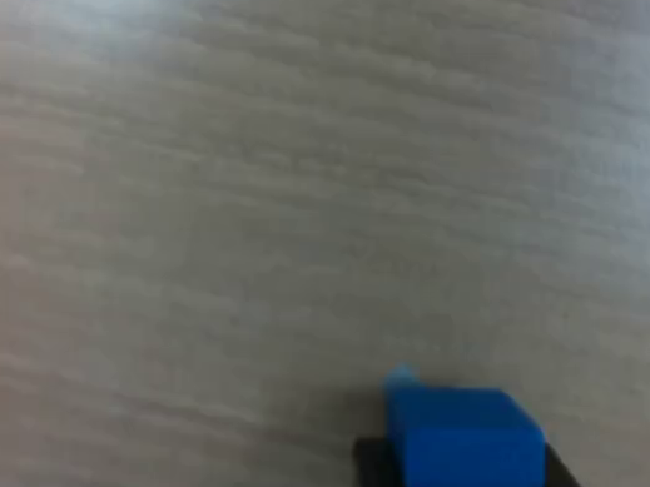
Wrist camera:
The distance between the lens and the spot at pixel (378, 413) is 174 mm.
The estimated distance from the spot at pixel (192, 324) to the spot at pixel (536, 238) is 79 mm.
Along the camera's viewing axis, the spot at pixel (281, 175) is 166 mm out.
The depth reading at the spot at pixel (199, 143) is 164 mm.
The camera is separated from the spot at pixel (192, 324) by 169 mm.
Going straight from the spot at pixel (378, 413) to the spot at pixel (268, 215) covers 51 mm.
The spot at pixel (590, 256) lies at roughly 174 mm from the camera.
